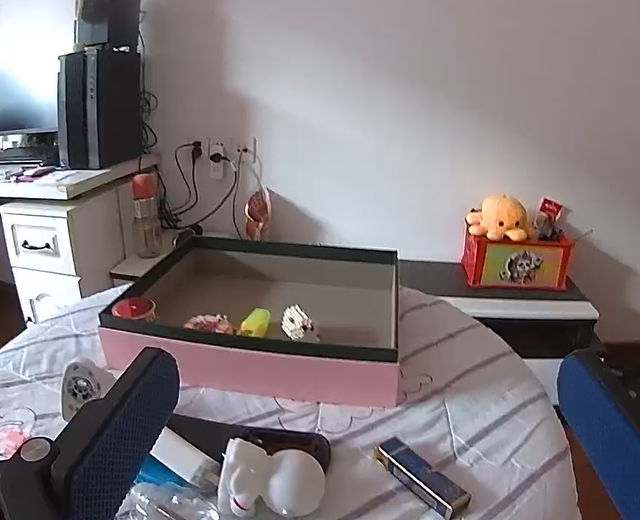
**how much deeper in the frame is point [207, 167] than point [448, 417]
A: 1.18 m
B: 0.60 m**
A

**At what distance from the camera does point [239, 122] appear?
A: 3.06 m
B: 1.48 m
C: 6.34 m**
B

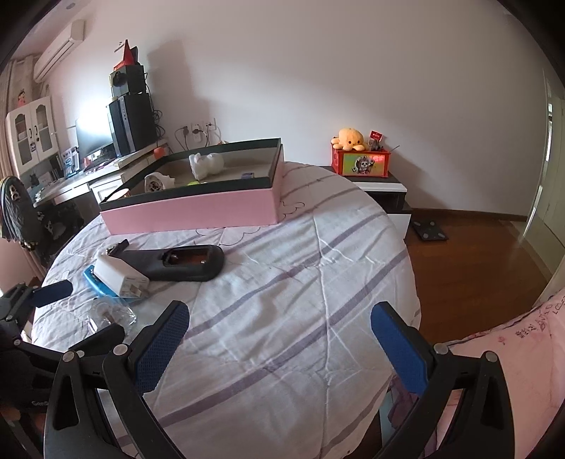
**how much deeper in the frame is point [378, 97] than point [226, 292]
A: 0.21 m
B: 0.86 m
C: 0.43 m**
B

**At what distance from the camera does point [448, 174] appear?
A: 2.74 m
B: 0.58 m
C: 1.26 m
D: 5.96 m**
C

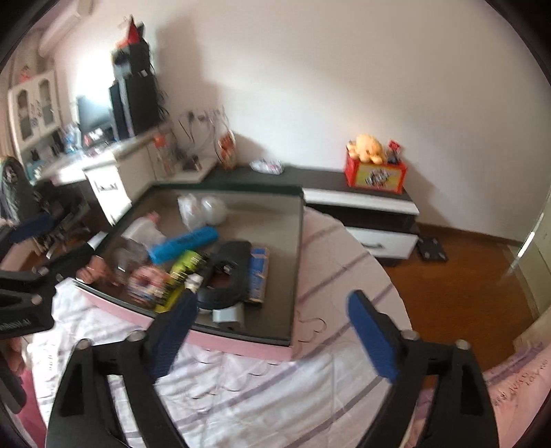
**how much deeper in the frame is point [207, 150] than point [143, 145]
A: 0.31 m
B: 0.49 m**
A

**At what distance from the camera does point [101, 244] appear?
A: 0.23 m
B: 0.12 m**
A

